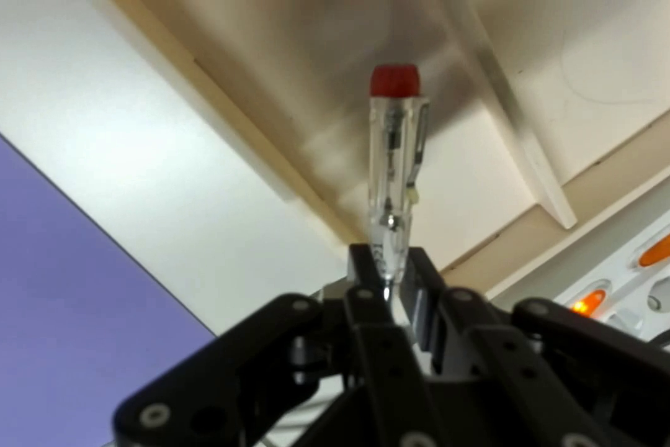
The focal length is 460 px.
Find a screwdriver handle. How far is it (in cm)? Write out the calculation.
Pixel: (391, 161)
Endpoints: (396, 285), (399, 64)
Apparent size = √((399 − 396)² + (285 − 64)²) = 221 px
True size ≈ 7.5 cm
Depth = focal length × true size ÷ apparent size = 460 × 7.5 ÷ 221 = 15.6 cm
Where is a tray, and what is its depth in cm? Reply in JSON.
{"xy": [243, 121], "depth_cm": 18.9}
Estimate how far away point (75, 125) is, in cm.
18.0
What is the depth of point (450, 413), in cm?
8.6
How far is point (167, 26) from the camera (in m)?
0.164
